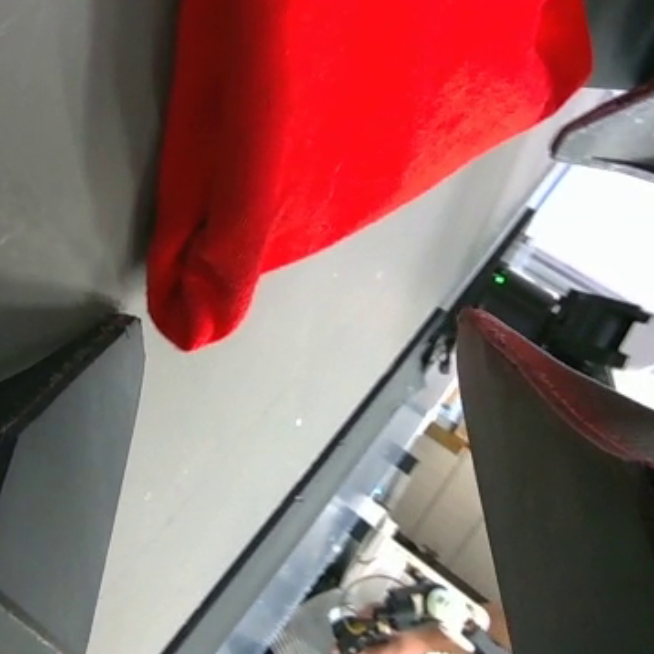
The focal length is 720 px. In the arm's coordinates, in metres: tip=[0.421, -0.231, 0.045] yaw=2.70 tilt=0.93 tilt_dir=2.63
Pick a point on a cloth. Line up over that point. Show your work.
Cloth: pixel (384, 19)
Where the gripper would land: (191, 258)
Gap right in the picture ≈ 0.037 m
Gap up in the picture ≈ 0.051 m
Picture right, in the arm's axes = (cos(yaw), sin(yaw)) = (cos(2.70), sin(2.70)) = (-0.904, 0.427)
Picture up, in the arm's axes = (-sin(yaw), cos(yaw)) = (-0.427, -0.904)
Move = gap right × picture right + gap up × picture up = 0.037 × (-0.904, 0.427) + 0.051 × (-0.427, -0.904) = (-0.055, -0.030) m
Goal = tip + move = (0.421, -0.231) + (-0.055, -0.030) = (0.366, -0.261) m
Length of the move = √((-0.055)² + (-0.030)²) = 0.063 m
Lined up before moving (within 0.02 m)? 0.063 ≥ 0.02, so no
